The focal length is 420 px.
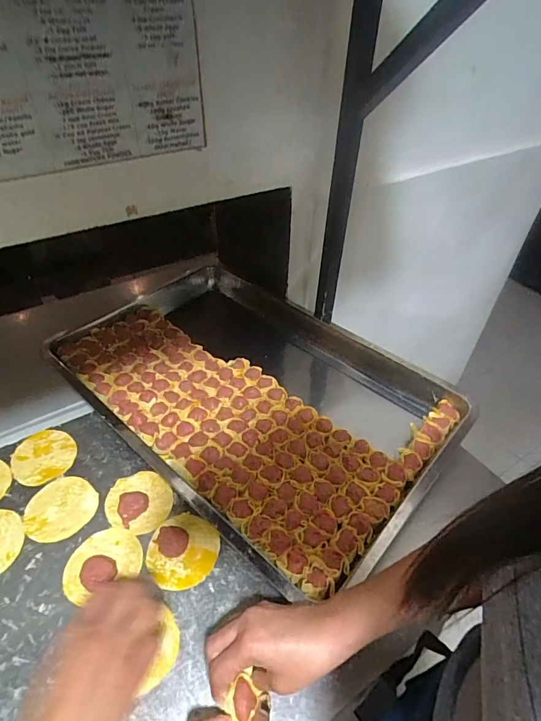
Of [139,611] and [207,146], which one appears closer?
[139,611]

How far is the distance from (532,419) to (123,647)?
2136mm

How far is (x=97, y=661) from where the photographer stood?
0.31 meters

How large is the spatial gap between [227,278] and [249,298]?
80 millimetres

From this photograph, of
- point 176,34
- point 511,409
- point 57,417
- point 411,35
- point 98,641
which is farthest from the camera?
point 511,409

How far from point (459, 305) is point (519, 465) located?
71.9cm

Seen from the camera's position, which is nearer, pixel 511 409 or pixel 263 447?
pixel 263 447

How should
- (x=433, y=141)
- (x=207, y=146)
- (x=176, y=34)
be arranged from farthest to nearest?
(x=433, y=141)
(x=207, y=146)
(x=176, y=34)

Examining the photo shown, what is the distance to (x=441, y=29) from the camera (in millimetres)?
403

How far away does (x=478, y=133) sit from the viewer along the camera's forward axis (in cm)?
79.8

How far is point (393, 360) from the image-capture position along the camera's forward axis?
668 mm

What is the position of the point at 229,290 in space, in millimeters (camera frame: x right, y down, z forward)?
(-87, -146, 874)

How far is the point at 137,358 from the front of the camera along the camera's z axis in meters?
0.67

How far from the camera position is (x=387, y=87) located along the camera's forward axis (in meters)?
0.48

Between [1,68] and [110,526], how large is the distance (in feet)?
1.62

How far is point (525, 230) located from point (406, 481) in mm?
949

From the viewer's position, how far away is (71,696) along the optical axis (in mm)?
293

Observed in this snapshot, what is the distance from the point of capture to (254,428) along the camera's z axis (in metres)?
0.58

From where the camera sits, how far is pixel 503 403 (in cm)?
199.7

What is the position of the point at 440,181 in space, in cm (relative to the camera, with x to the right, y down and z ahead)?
(33.7, -35.6, 82.5)

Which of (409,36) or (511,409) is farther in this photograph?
(511,409)

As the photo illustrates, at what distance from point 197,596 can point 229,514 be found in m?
0.09

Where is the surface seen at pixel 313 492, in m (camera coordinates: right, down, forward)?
(0.053, 0.163, 0.513)
